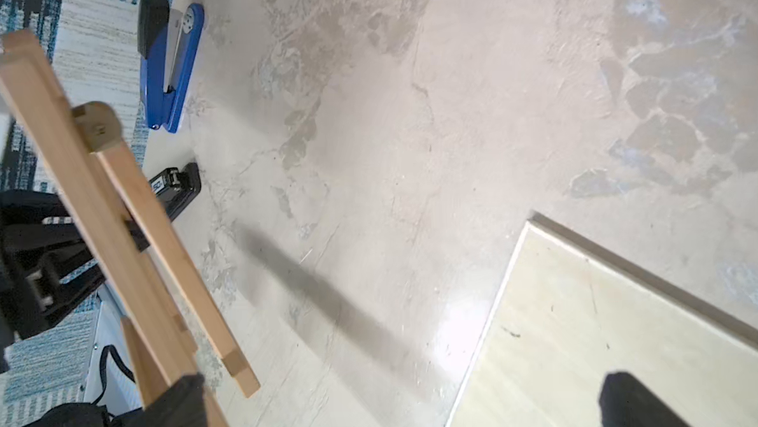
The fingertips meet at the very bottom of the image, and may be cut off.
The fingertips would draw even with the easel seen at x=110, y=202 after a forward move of 10.9 cm.
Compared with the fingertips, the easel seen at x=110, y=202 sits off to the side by 14.0 cm to the left.
